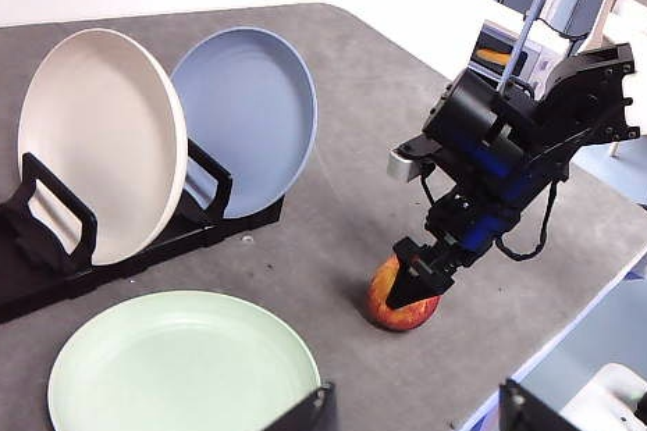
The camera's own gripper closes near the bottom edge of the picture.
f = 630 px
Question: Quick sanity check: is the plate at (166, 381) closer than 11 in to the end effector tips?
Answer: no

